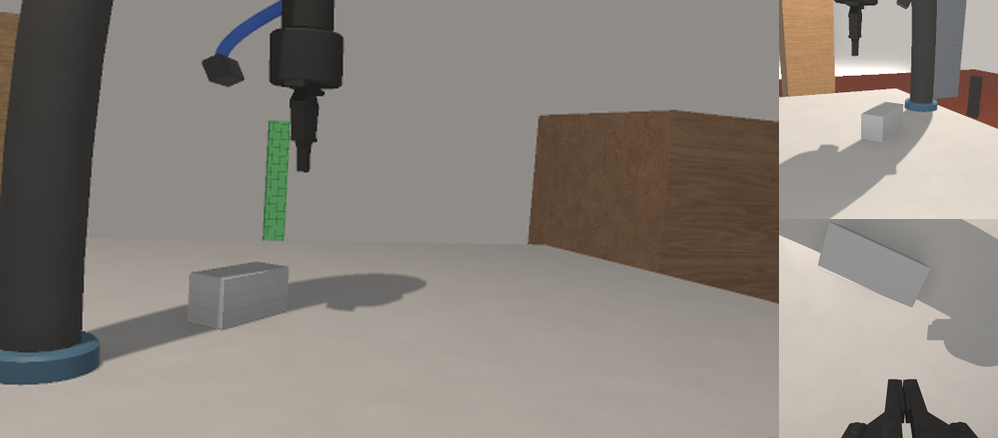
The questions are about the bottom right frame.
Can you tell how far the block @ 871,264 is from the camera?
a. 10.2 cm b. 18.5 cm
b. 18.5 cm
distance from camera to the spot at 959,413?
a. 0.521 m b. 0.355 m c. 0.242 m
b. 0.355 m
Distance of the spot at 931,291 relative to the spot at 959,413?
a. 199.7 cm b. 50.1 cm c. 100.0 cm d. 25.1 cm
d. 25.1 cm
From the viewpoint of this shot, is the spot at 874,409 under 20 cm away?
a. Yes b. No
b. No
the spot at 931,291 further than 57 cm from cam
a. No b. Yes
a. No
